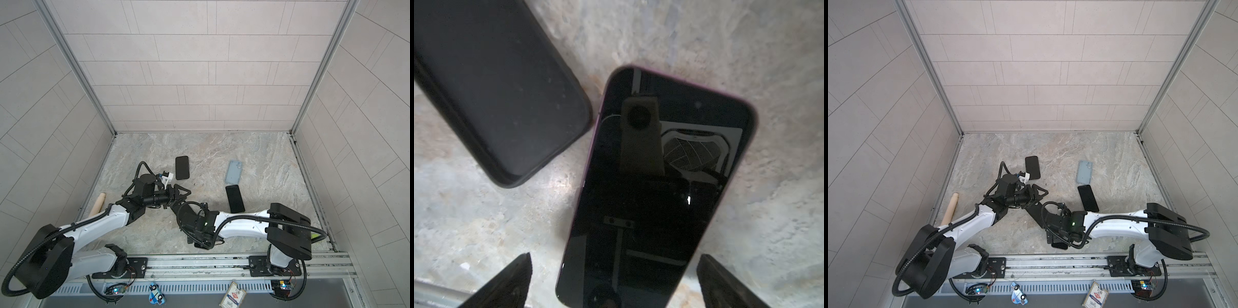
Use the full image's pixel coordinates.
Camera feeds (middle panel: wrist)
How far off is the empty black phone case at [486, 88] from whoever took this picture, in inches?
The empty black phone case at [486, 88] sits about 3.8 inches away.
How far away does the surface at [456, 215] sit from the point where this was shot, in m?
About 0.116 metres from the camera.
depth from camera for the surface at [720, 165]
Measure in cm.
It's 8.5 centimetres away.
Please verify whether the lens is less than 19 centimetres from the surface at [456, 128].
yes
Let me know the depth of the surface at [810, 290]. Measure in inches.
It's about 3.9 inches away.
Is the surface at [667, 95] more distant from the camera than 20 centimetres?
no
